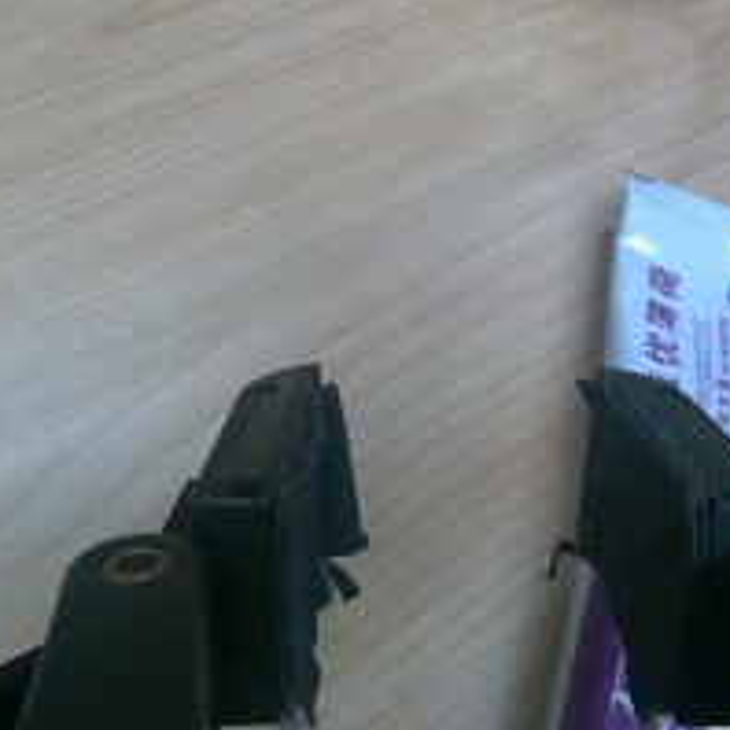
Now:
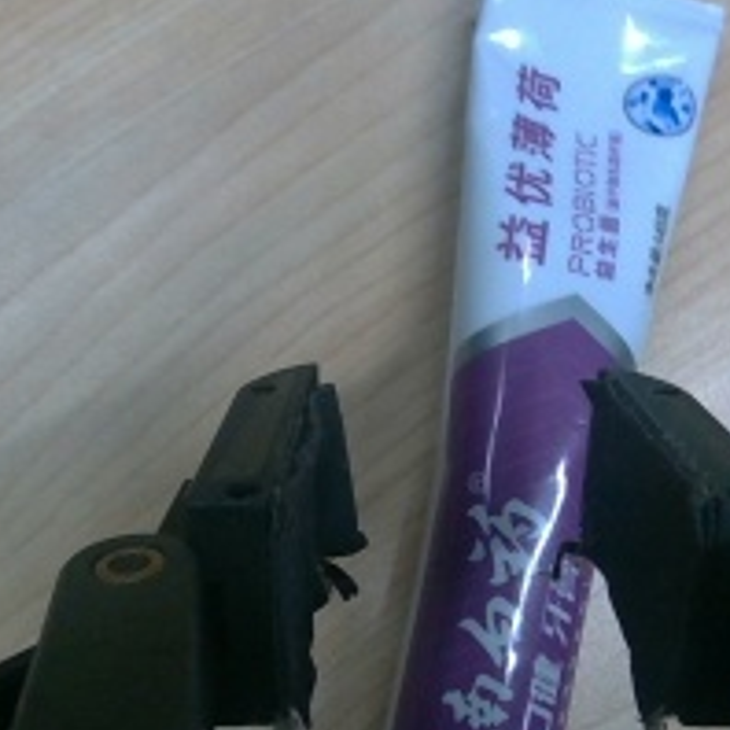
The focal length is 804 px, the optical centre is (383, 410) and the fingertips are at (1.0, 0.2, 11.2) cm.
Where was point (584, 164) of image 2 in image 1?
[701, 339]
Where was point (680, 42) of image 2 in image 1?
out of view
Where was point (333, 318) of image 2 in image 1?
[491, 446]
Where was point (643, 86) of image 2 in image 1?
out of view
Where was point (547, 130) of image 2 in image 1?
[672, 312]
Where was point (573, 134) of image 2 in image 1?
[691, 316]
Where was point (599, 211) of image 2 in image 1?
[716, 375]
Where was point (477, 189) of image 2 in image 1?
[620, 349]
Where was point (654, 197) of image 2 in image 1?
out of view
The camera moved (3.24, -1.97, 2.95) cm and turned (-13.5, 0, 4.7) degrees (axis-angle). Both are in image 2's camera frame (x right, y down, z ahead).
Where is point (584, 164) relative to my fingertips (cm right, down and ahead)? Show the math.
In image 1: (701, 339)
Lens distortion: small
Without the rotation = (701, 339) rotated by (13.5, 0, -4.7) degrees = (703, 112)
Disparity in x = 703 - 584 = 119 px
Pixels from centre = 703 - 383 = 320 px
Depth = (focal length * move right - pixels from centre * move ahead) / disparity = (804 * 3.24 - 320 * 2.95) / 119 = (2604.96 - 944) / 119 = 1660.96 / 119 = 14.0 cm
Right of the camera = (x - centre x) * depth / focal length = (584 - 383) * 14.0 / 804 = 3.5 cm
Down from the camera = (y - centre y) * depth / focal length = (164 - 410) * 14.0 / 804 = -4.3 cm
Offset = (right, down, depth) - fingertips = (3.5, -4.3, 14.0) - (1.0, 0.2, 11.2) = (2.5, -4.5, 2.8) cm
If I closed now, would that point be between the fingertips? no
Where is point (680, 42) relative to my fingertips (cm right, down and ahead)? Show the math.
In image 1: out of view, so can't triangulate
Depth by eye ≈ 14.5 cm
Right of the camera = (x - centre x) * depth / focal length = (680 - 383) * 14.5 / 804 = 5.4 cm
Down from the camera = (y - centre y) * depth / focal length = (42 - 410) * 14.5 / 804 = -6.6 cm
Offset = (right, down, depth) - fingertips = (5.4, -6.6, 14.5) - (1.0, 0.2, 11.2) = (4.4, -6.8, 3.3) cm
If I closed now, would that point be between the fingertips? no
